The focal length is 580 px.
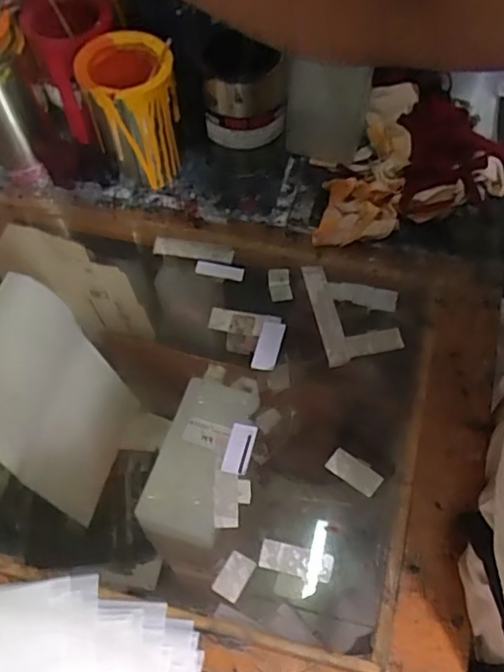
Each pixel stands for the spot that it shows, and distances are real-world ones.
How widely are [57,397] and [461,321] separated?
1.676 ft

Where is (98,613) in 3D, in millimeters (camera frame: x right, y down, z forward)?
(-140, 254, 508)

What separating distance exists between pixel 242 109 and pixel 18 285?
0.336m

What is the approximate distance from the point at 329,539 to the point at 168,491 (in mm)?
196

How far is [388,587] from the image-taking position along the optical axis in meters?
0.521

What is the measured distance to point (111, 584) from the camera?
104.5cm

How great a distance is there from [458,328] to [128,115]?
44.2 cm

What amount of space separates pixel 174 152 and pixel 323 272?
238 millimetres

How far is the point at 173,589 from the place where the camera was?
1.059 meters

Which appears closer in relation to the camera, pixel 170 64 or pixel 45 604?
pixel 45 604

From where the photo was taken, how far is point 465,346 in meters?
0.645

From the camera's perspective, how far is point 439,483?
1.840 feet

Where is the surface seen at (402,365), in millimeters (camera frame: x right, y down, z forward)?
(172, 35, 654)

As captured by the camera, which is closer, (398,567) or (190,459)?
(398,567)

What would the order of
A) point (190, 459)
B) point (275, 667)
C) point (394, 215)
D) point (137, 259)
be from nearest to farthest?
point (275, 667)
point (190, 459)
point (394, 215)
point (137, 259)

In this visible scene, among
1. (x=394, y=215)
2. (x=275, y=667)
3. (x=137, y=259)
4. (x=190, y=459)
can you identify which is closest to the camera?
(x=275, y=667)

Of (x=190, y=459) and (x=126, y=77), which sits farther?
(x=126, y=77)

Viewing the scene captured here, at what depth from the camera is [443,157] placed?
0.759 m

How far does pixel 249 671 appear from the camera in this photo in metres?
0.483

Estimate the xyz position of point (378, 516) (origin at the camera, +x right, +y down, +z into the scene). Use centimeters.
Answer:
(12.6, 17.9, 55.3)

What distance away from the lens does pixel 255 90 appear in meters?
0.688

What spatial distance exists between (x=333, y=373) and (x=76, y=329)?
14.03 inches

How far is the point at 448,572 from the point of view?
520 mm
